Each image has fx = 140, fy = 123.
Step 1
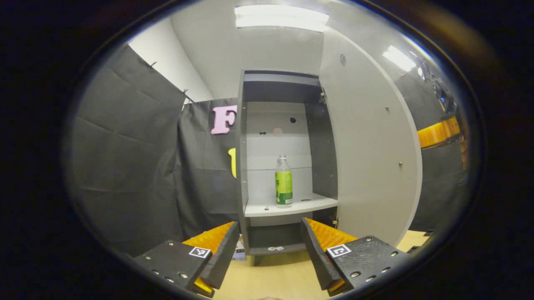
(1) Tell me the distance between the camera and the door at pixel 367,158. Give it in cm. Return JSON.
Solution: {"value_cm": 30.3}
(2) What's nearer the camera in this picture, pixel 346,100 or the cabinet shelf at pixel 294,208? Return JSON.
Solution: {"value": "pixel 346,100"}
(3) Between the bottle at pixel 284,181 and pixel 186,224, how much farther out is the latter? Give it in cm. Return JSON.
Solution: {"value_cm": 37.8}
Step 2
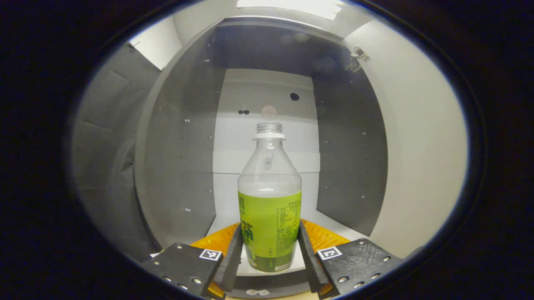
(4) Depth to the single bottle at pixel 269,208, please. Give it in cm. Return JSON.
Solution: {"value_cm": 9.1}
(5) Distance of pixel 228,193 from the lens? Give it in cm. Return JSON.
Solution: {"value_cm": 39.6}
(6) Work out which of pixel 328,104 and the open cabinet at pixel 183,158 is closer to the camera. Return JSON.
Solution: {"value": "open cabinet at pixel 183,158"}
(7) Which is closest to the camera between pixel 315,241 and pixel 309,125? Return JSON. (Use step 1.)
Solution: {"value": "pixel 315,241"}
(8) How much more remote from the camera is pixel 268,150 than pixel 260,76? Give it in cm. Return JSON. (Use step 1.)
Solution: {"value_cm": 21.5}
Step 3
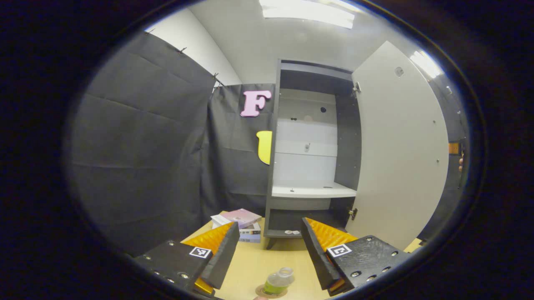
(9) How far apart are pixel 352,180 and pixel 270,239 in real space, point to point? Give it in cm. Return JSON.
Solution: {"value_cm": 49.6}
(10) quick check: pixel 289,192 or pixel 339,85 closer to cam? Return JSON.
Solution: {"value": "pixel 289,192"}
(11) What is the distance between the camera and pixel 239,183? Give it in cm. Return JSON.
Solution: {"value_cm": 109.6}
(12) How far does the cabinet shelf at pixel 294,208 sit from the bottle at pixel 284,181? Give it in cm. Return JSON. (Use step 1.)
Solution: {"value_cm": 12.8}
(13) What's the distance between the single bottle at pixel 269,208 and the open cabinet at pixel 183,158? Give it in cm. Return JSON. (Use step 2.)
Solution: {"value_cm": 17.6}
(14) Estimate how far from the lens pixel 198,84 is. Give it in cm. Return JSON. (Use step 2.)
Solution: {"value_cm": 20.8}
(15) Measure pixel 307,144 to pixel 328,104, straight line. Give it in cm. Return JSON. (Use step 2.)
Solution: {"value_cm": 18.3}
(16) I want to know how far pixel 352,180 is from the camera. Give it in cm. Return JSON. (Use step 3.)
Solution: {"value_cm": 50.7}
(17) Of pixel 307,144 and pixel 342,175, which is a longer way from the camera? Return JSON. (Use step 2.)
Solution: {"value": "pixel 307,144"}
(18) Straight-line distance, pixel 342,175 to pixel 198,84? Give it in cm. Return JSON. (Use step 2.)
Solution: {"value_cm": 43.9}
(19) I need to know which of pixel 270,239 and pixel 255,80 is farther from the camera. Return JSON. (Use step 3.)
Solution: {"value": "pixel 255,80"}
